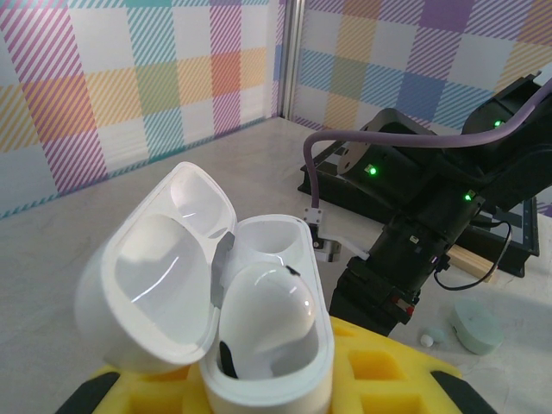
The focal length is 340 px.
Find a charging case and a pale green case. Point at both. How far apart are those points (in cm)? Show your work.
Charging case: pixel (285, 250), depth ≈ 8.8 cm
Pale green case: pixel (476, 326), depth ≈ 35.6 cm
Offset across the image ≈ 24.3 cm
Depth offset = 35.6 - 8.8 = 26.8 cm
Straight-line distance = sqrt(offset across the image^2 + depth offset^2) = sqrt(24.3^2 + 26.8^2) = 36.2 cm
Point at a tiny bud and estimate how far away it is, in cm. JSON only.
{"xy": [425, 340], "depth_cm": 36.3}
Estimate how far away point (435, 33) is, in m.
0.663
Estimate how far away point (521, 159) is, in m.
0.229
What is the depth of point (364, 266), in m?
0.291
